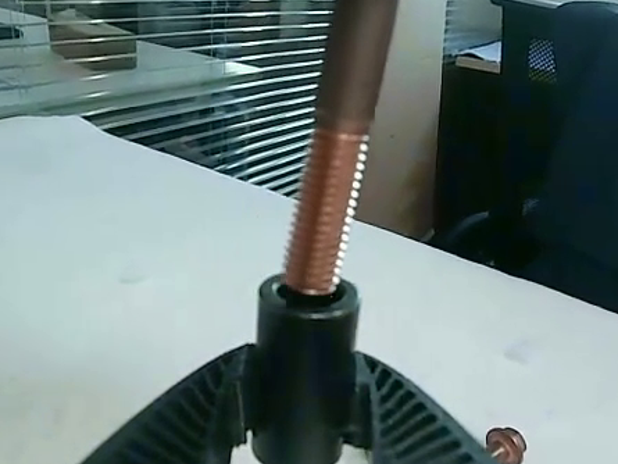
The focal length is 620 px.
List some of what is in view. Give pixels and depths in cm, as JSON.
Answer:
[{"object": "black sleeve", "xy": [303, 375], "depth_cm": 12.0}]

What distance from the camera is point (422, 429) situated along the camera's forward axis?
0.105 meters

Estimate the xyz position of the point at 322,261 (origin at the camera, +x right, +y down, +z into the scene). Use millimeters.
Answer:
(3, 6, 118)

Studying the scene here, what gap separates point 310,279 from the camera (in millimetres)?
119

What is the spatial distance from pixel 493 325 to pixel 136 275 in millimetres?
258

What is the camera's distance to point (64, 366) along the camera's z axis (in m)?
0.362

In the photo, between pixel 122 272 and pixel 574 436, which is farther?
pixel 122 272

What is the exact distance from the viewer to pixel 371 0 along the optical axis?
9.5cm

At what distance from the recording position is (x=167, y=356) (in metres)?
0.378

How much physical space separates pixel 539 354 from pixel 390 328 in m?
0.098

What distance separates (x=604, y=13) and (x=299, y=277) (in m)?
0.640

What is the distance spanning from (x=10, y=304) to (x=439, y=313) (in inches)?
11.45

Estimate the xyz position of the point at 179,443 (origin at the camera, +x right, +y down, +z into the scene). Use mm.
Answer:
(-21, 34, 100)

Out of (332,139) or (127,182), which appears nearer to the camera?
(332,139)

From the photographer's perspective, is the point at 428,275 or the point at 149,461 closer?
the point at 149,461

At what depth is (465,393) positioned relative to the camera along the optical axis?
0.364 metres

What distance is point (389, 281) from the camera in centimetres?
48.4

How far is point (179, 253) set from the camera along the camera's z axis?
0.495m
